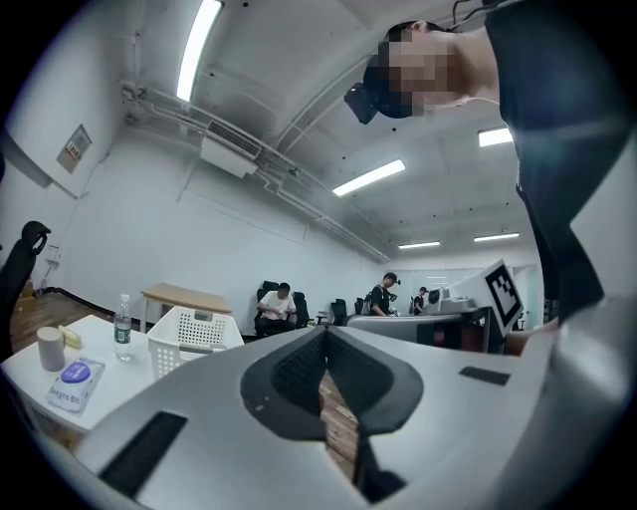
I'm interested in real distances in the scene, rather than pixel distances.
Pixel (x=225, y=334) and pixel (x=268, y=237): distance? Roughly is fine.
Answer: 2.6 meters.
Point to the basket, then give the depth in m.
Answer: (x=194, y=334), 0.5 meters
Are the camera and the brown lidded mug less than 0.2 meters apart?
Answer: This image doesn't seem to have a brown lidded mug in it.
